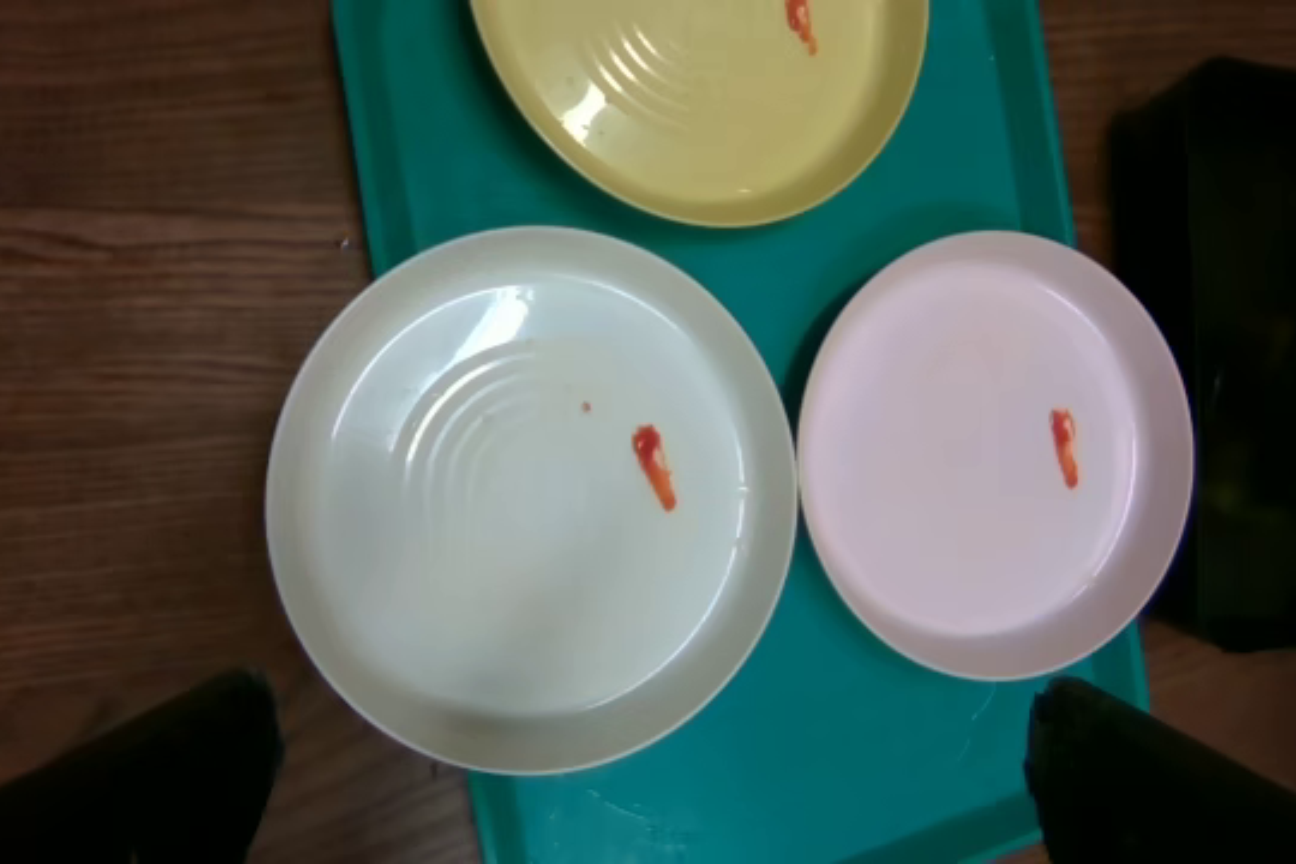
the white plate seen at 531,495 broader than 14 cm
yes
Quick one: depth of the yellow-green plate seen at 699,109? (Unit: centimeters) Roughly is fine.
31 cm
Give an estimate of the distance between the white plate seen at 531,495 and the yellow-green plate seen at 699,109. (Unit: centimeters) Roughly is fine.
17 cm
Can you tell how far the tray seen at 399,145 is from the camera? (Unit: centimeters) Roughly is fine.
28 cm
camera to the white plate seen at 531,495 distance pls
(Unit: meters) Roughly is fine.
0.28 m
